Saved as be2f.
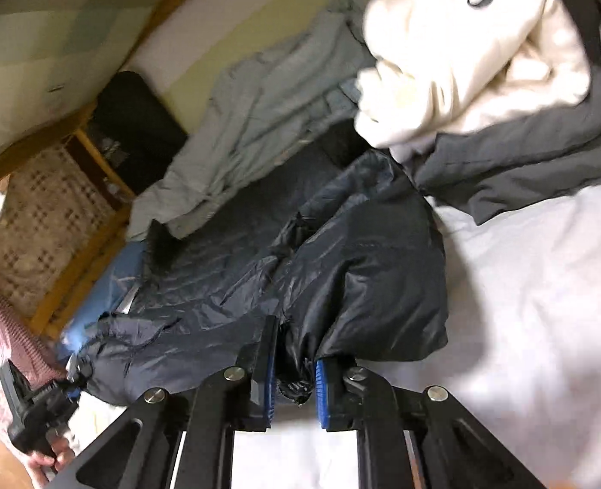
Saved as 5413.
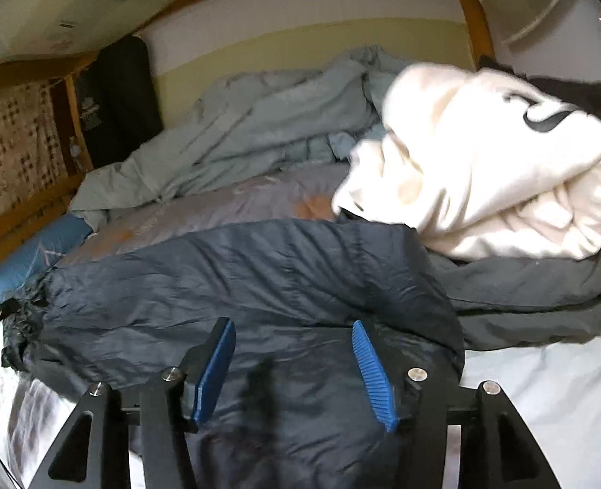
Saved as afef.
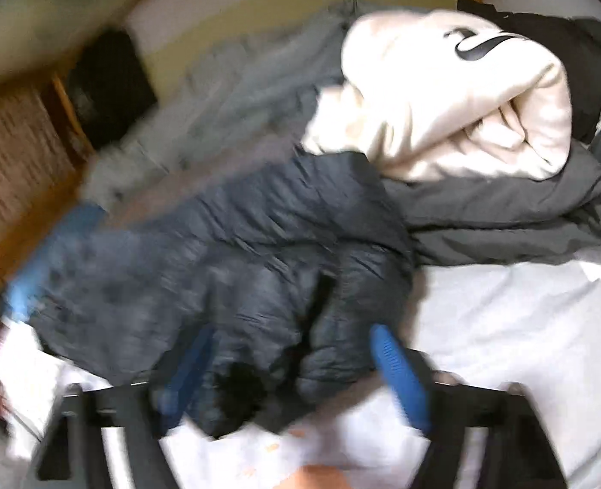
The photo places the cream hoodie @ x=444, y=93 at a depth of 14.9 cm.
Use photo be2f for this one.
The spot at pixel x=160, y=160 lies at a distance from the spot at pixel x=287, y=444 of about 135.7 cm.
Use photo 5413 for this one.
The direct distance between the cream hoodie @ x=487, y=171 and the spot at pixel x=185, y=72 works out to 120.5 cm.
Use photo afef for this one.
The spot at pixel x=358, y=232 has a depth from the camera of 16.7 cm.
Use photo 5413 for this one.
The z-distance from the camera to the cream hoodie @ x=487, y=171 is 14.4 cm.
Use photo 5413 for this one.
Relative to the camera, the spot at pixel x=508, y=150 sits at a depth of 13.0 cm.
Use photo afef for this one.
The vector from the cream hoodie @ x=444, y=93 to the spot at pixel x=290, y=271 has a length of 17.0 cm.
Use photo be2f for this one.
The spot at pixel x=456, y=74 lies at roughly 15.5 cm from the camera.
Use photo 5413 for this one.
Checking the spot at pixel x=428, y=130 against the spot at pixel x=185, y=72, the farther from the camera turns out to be the spot at pixel x=185, y=72.
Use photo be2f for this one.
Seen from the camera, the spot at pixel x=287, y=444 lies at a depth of 14.7 cm.
